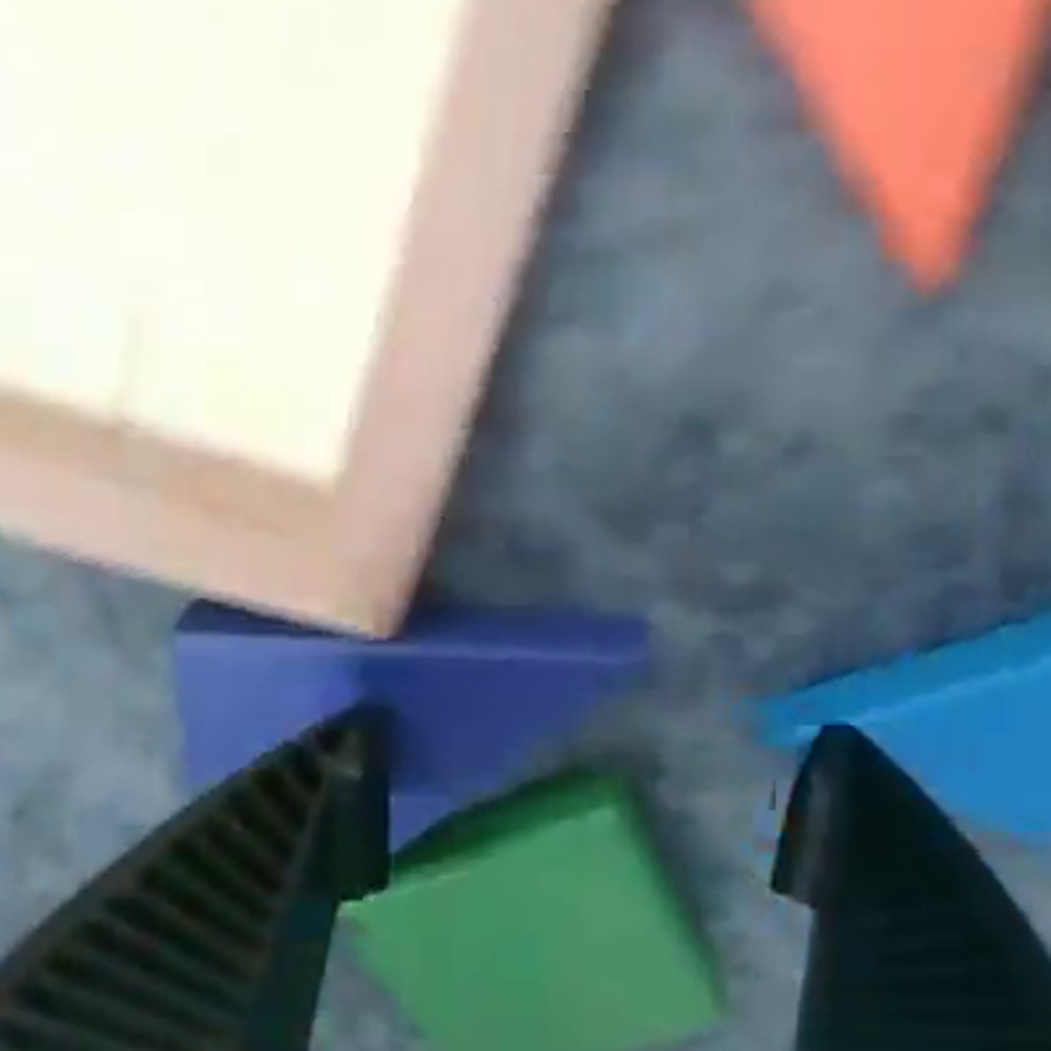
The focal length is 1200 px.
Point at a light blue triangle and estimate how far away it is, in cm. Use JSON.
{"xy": [1025, 705], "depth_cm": 12.1}
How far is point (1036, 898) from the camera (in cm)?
14.2
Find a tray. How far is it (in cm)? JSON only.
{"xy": [485, 268], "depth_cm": 9.9}
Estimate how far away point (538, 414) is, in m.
0.116
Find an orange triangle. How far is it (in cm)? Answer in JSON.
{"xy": [901, 43], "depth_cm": 9.1}
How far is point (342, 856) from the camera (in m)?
0.112
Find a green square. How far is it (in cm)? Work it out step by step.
Location: (533, 927)
Opposite edges: (402, 1008), (668, 877)
Apparent size = √((668 − 402)² + (1008 − 877)²) = 297 px
True size ≈ 3.6 cm
Depth = focal length × true size ÷ apparent size = 1200 × 3.6 ÷ 297 = 14.5 cm
